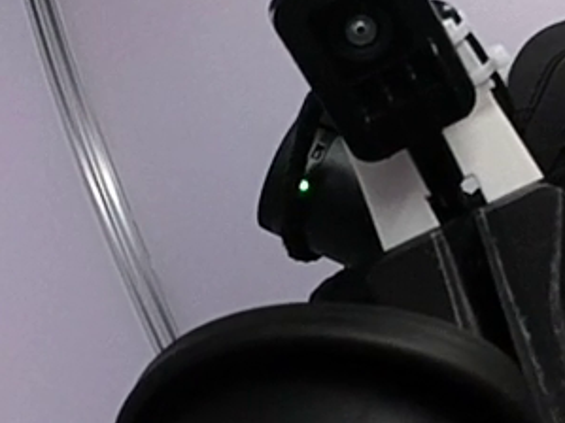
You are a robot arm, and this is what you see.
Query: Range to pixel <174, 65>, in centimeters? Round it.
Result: approximately 74 cm
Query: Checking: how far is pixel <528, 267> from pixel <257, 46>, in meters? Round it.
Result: approximately 0.59 m
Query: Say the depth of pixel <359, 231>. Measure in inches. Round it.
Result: approximately 9 in
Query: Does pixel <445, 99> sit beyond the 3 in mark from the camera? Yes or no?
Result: yes
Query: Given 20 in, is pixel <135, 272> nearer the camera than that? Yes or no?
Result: no
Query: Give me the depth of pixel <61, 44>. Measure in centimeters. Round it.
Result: approximately 84 cm
